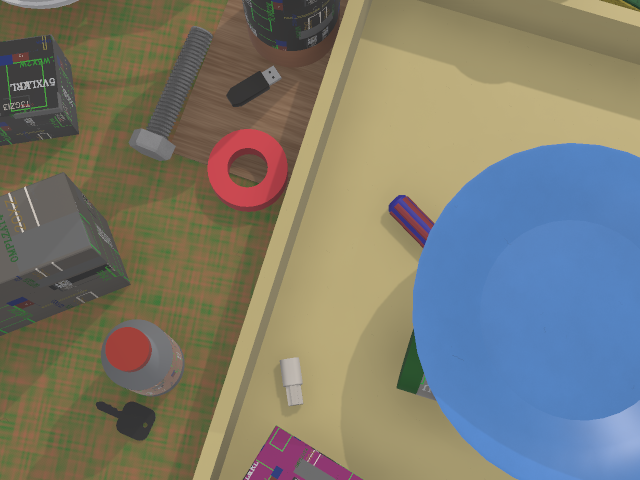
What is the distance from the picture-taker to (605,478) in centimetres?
85.6

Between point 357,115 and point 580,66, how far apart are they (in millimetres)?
186

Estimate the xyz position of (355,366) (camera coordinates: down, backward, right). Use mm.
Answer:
(98, -947, 28)

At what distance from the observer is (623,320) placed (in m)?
0.896

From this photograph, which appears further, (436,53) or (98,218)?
(436,53)

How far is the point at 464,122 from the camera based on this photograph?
98.3cm

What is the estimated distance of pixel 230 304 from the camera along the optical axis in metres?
0.962

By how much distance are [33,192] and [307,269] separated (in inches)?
9.49

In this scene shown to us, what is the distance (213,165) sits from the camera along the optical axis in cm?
96.1

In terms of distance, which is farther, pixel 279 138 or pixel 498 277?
pixel 279 138

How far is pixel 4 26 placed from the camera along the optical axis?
1.006 meters

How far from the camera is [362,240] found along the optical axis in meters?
0.966

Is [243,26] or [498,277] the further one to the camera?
[243,26]

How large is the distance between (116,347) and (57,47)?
0.850 feet

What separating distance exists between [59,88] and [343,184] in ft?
0.765

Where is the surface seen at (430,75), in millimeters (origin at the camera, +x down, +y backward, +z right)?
(-134, -991, 90)

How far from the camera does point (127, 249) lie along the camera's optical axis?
0.971m

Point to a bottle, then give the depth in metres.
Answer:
(142,358), 0.830 metres
